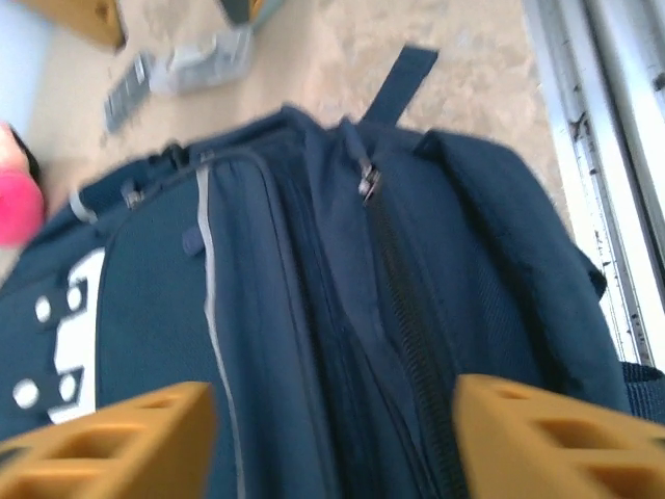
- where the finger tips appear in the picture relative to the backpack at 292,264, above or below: below
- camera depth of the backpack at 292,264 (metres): 0.151
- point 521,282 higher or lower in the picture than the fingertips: higher
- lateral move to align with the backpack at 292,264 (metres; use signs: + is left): 0.016
